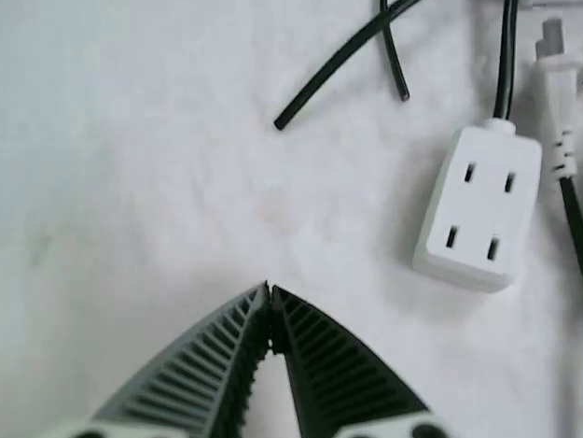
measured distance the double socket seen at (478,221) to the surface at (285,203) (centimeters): 6
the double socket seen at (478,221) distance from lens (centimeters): 12
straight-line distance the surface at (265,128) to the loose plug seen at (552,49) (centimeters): 9
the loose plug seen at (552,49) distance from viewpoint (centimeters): 13
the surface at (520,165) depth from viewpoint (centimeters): 12
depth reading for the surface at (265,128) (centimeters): 14
